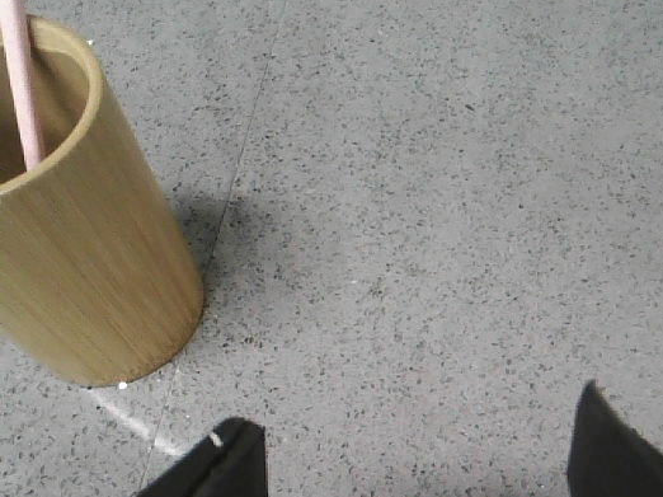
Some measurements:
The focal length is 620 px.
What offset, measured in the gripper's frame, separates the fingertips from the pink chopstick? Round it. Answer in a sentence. From the current fingertip position, the pink chopstick is reached by moving 13 centimeters to the left, 5 centimeters up and 12 centimeters forward.
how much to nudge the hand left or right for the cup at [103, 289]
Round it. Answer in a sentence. The lateral shift required before the jaws line up with the cup is 11 centimeters to the left.
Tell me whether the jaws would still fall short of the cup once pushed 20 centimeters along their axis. no
